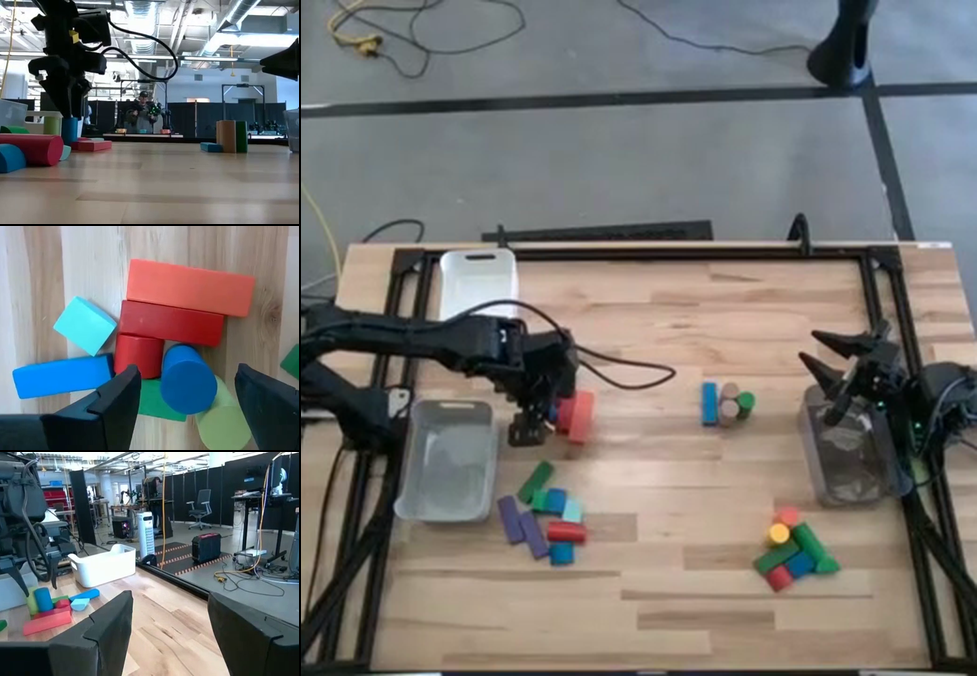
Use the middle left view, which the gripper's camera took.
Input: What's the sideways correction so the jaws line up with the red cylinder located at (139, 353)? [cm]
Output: left 3.2 centimetres
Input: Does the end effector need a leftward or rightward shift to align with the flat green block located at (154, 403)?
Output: left
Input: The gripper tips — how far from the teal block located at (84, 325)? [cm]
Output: 8.4 centimetres
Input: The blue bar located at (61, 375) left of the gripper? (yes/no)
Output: yes
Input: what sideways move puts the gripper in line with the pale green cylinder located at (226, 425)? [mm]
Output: right 22 millimetres
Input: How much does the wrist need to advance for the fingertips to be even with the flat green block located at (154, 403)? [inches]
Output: 1.3 inches
